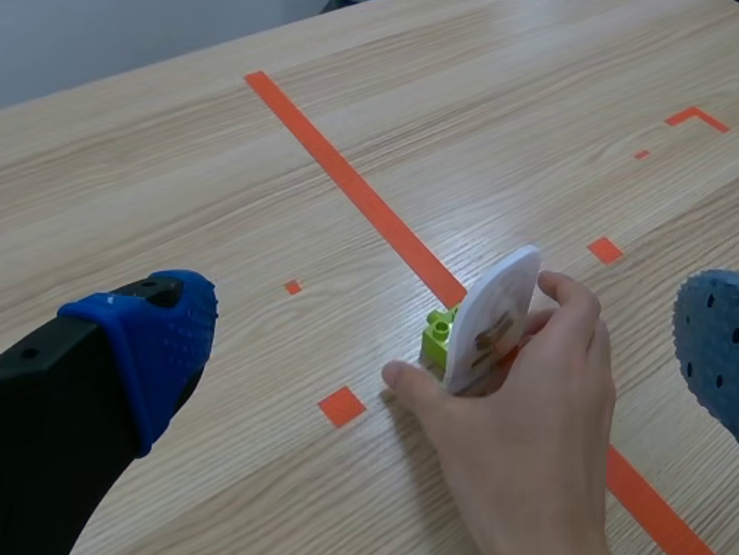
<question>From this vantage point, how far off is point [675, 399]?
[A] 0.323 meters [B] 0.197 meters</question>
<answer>[A] 0.323 meters</answer>
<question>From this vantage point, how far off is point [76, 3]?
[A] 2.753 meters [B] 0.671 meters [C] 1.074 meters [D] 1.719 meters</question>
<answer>[C] 1.074 meters</answer>
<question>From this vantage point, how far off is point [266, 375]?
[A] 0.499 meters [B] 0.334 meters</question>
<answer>[B] 0.334 meters</answer>
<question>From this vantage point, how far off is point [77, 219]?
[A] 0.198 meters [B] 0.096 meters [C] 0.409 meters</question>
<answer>[C] 0.409 meters</answer>
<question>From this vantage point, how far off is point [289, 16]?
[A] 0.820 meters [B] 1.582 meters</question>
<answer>[B] 1.582 meters</answer>
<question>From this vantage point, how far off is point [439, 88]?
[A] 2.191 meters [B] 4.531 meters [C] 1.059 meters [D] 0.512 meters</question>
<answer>[D] 0.512 meters</answer>
